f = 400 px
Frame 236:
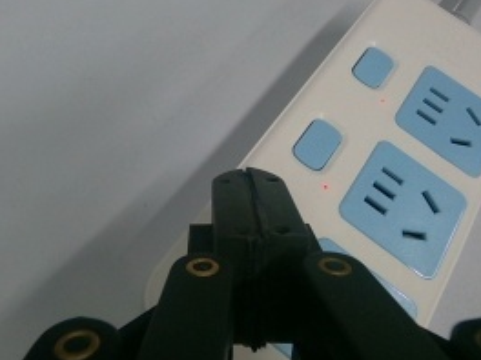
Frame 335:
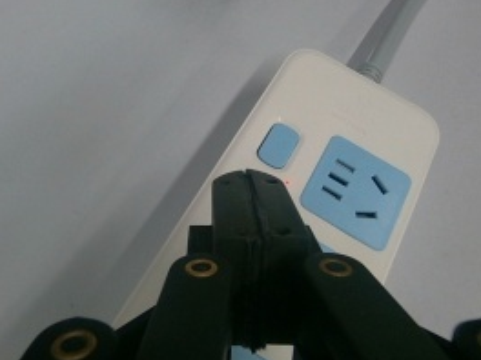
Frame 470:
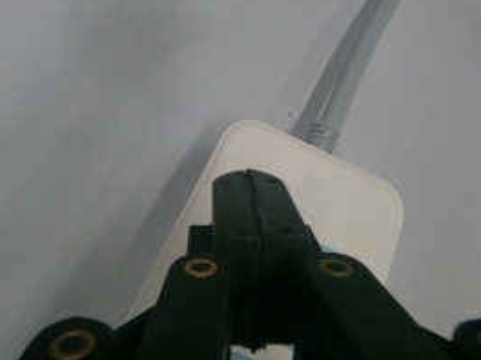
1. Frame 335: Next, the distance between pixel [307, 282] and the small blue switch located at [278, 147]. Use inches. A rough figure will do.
3 inches
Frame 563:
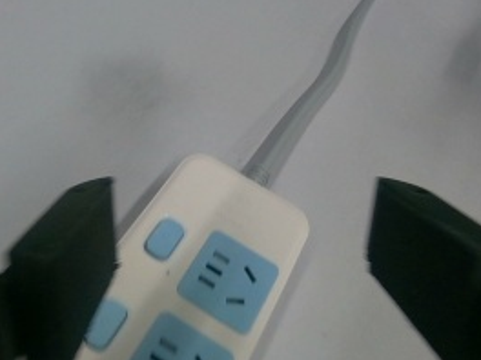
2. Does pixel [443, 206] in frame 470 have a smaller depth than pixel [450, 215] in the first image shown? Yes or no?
No
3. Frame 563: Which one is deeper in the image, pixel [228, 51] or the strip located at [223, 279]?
Pixel [228, 51]
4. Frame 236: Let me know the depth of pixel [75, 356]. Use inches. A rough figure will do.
2 inches
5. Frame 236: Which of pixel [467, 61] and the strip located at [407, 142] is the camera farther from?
Pixel [467, 61]
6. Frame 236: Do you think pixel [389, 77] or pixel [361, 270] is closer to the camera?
Pixel [361, 270]
